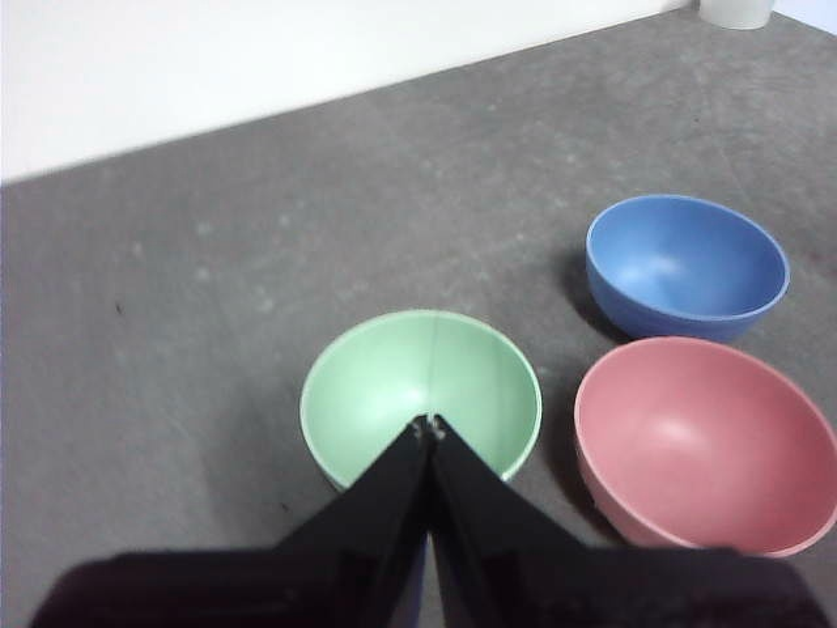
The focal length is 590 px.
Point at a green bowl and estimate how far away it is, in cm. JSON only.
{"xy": [399, 366], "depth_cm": 43.2}
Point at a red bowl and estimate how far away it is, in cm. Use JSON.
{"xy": [708, 450], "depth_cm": 40.9}
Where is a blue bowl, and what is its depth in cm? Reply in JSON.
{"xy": [678, 264], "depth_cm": 53.1}
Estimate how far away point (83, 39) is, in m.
0.623
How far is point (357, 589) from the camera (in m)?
0.063
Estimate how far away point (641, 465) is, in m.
0.410
